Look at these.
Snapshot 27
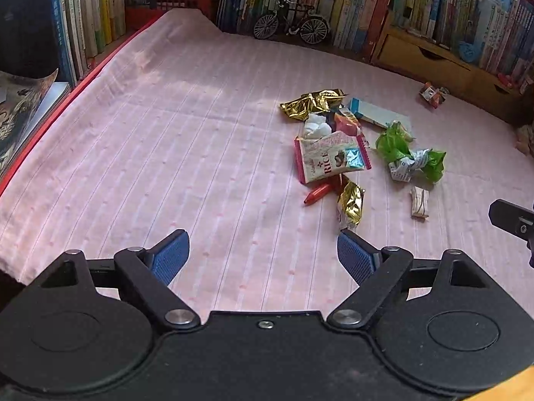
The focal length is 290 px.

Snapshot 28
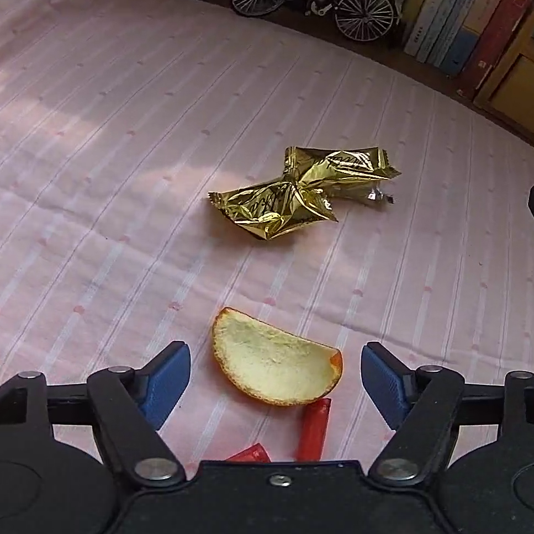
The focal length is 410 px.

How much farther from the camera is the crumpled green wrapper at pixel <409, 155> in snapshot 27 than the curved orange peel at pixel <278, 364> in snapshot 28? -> 17.0 cm
